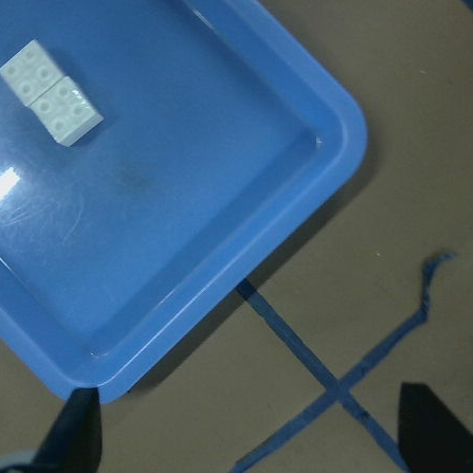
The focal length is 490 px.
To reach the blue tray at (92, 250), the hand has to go left.
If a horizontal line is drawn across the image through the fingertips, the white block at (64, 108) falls above it.
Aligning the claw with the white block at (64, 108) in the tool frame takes 10.9cm left and 11.2cm up.
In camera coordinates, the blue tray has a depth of 34.4cm.
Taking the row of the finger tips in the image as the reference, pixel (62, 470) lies below it.
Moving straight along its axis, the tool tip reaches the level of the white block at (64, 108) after 17.8cm.
